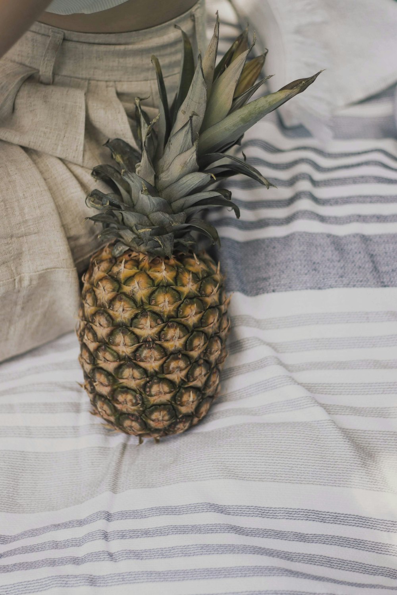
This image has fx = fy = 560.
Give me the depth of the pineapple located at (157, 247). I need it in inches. 16.2in
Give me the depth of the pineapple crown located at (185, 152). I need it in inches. 14.6in
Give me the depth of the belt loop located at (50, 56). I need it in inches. 18.1in
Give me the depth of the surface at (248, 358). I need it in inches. 19.9in
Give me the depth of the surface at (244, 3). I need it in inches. 23.9in
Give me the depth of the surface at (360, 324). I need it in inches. 20.2in
